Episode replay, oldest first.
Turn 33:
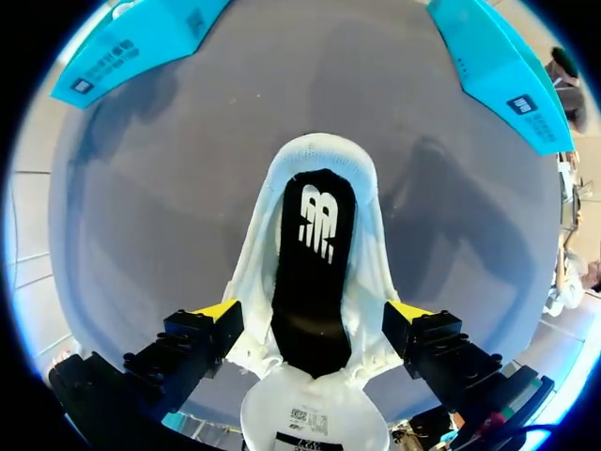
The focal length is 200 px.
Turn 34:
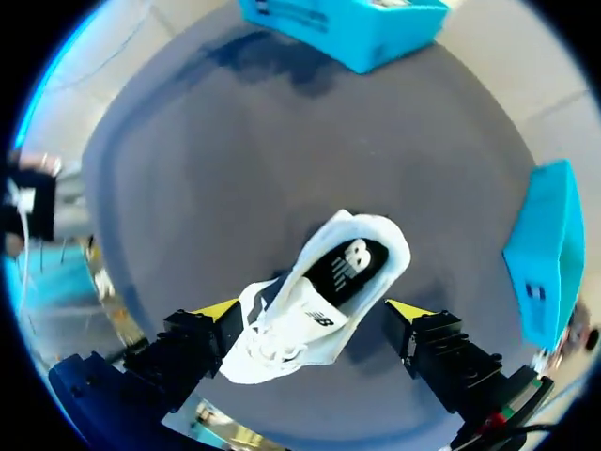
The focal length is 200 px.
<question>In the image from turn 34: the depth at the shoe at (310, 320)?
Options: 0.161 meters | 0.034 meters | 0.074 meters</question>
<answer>0.161 meters</answer>
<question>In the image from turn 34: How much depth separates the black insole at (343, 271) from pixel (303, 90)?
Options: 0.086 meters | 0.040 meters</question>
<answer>0.040 meters</answer>
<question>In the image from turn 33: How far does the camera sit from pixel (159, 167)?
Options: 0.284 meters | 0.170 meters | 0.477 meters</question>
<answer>0.170 meters</answer>
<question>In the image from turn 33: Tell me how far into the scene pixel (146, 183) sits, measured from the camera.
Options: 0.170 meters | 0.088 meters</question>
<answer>0.170 meters</answer>
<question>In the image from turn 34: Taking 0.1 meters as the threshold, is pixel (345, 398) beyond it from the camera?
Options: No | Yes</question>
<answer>Yes</answer>
